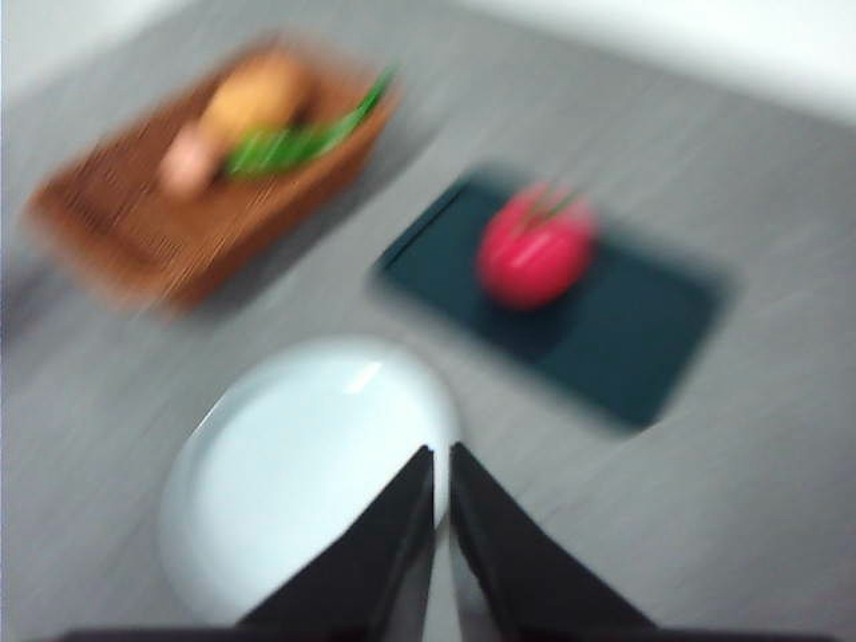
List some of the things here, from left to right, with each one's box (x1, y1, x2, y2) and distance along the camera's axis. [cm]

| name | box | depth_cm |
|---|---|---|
| brown basket | [27, 40, 399, 308] | 56.6 |
| white plate | [159, 337, 460, 623] | 42.6 |
| yellow potato | [201, 52, 310, 148] | 57.9 |
| green chili pepper | [226, 68, 393, 177] | 57.1 |
| black cutting board | [379, 170, 725, 427] | 47.1 |
| red tomato | [476, 185, 595, 310] | 44.8 |

